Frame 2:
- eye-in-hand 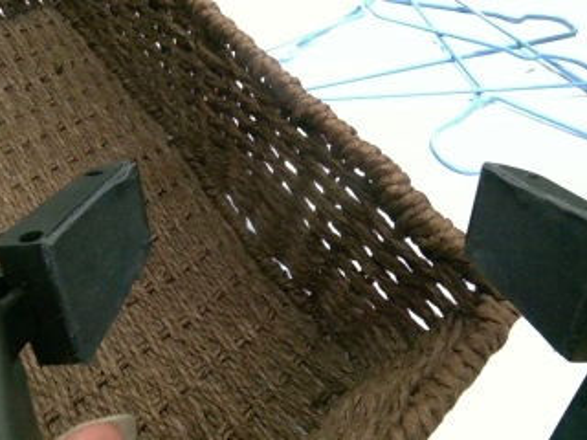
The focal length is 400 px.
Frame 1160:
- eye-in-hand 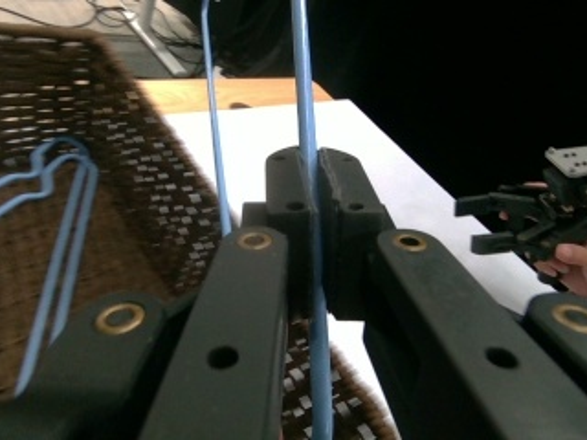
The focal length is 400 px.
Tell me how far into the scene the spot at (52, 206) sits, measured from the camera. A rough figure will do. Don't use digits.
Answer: thirty-two centimetres
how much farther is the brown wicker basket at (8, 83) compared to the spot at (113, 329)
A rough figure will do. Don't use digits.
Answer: twenty-three centimetres
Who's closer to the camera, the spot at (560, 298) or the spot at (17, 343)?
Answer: the spot at (560, 298)
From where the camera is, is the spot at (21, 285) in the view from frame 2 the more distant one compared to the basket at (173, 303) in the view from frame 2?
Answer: no
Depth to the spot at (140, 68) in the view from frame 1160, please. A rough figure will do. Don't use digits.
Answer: one hundred seventy-three centimetres
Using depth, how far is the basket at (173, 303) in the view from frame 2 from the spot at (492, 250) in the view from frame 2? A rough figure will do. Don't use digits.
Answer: sixteen centimetres
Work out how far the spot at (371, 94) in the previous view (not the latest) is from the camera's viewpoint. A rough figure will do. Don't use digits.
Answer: thirty-three centimetres
